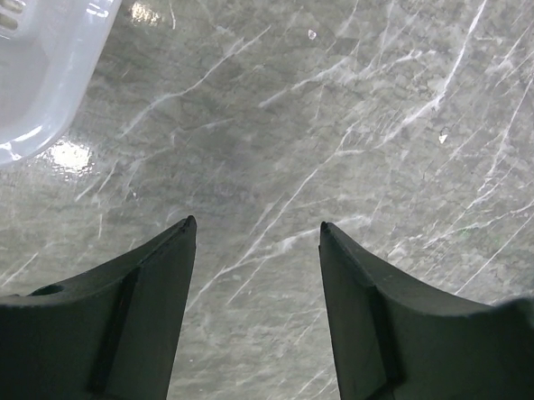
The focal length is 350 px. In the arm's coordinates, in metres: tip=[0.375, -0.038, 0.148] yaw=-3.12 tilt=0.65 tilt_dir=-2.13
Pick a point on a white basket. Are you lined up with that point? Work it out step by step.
White basket: at (49, 16)
Where the gripper would land if lowered straight down: (195, 152)
Error right in the picture ~ -0.081 m
Error up in the picture ~ 0.090 m
Picture right, in the arm's axes = (cos(yaw), sin(yaw)) = (cos(-3.12), sin(-3.12)) = (-1.000, -0.022)
Picture up, in the arm's axes = (-sin(yaw), cos(yaw)) = (0.022, -1.000)
Move = error right * picture right + error up * picture up = -0.081 * (-1.000, -0.022) + 0.090 * (0.022, -1.000) = (0.083, -0.088) m
New position = tip + move = (0.375, -0.038) + (0.083, -0.088) = (0.458, -0.126) m
Distance to move = sqrt(0.083**2 + (-0.088)**2) = 0.121 m
Lined up (within 0.02 m)? 0.121 >= 0.02, so no
